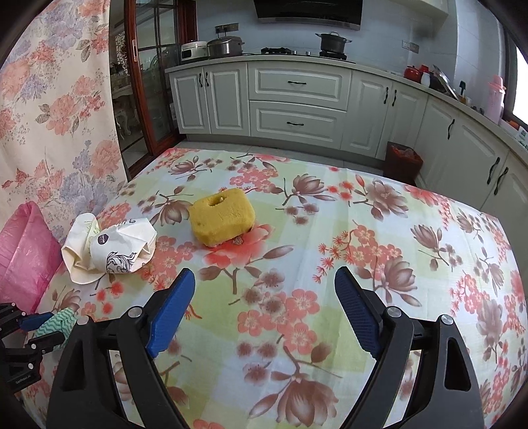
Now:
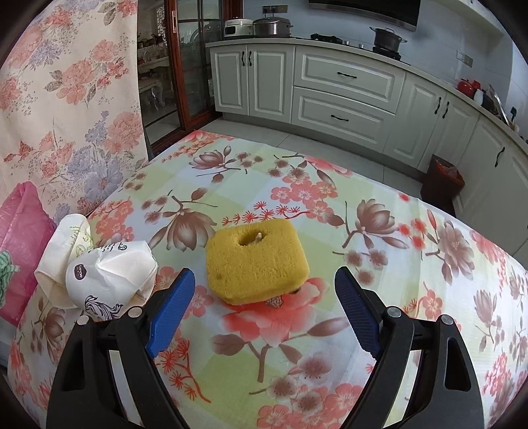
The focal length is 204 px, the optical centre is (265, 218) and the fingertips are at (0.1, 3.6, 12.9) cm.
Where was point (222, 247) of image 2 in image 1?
[199, 208]
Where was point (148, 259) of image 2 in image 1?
[150, 228]
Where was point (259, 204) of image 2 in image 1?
[222, 189]
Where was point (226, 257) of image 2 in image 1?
[202, 213]
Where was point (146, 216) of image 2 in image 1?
[142, 210]
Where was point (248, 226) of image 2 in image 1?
[214, 195]
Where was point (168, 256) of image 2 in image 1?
[162, 229]
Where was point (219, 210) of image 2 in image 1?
[195, 196]
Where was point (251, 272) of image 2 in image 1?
[218, 217]
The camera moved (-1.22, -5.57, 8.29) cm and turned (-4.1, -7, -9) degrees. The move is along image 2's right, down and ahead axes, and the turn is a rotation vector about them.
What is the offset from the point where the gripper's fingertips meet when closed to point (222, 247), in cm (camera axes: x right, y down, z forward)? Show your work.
Same point in image 1: (199, 208)
Lens distortion: small
With the camera's turn undone = (199, 208) rotated by (4.1, 7, 9) degrees = (229, 186)
Parallax in y = 186 - 247 = -61 px
Pixels from centre = 186 - 218 = -32 px
Depth = (focal length * move down - pixels from centre * move ahead) / parallax = (204 * (-5.57) - (-32) * 8.29) / (-61) = (-1136.28 - (-265.28)) / (-61) = -871 / (-61) = 14.3 cm
Right of the camera = (x - centre x) * depth / focal length = (222 - 265) * 14.3 / 204 = -3.0 cm
Down from the camera = (y - centre y) * depth / focal length = (247 - 218) * 14.3 / 204 = 2.0 cm
Offset = (right, down, depth) - fingertips = (-3.0, 2.0, 14.3) - (0.1, 3.6, 12.9) = (-3.1, -1.6, 1.4) cm
Is that point where the fingertips would close? no
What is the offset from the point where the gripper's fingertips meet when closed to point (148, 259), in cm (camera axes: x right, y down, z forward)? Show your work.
Same point in image 1: (150, 228)
Lens distortion: too large to triangulate
Depth by eye ~ 14.0 cm
Right of the camera ~ -9.3 cm
Down from the camera ~ 3.3 cm
Offset = (right, down, depth) - fingertips = (-9.3, 3.3, 14.0) - (0.1, 3.6, 12.9) = (-9.4, -0.3, 1.1) cm
Is that point where the fingertips would close? no
